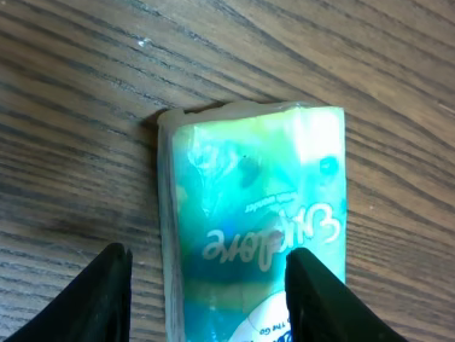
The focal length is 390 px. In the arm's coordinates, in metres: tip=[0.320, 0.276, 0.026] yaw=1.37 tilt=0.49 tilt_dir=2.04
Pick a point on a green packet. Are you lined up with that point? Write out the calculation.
Green packet: pixel (254, 173)
Where the gripper would land: (216, 262)
Offset right in the picture: about 0.011 m
Offset up in the picture: about 0.022 m
Picture right, in the arm's axes = (cos(yaw), sin(yaw)) = (cos(1.37), sin(1.37)) = (0.199, 0.980)
Picture up, in the arm's axes = (-sin(yaw), cos(yaw)) = (-0.980, 0.199)
Move = offset right * picture right + offset up * picture up = 0.011 * (0.199, 0.980) + 0.022 * (-0.980, 0.199) = (-0.019, 0.015) m
Goal = tip + move = (0.320, 0.276) + (-0.019, 0.015) = (0.301, 0.291) m
Length of the move = sqrt((-0.019)^2 + 0.015^2) = 0.024 m
Lined up (within 0.02 m)? 0.024 >= 0.02, so no
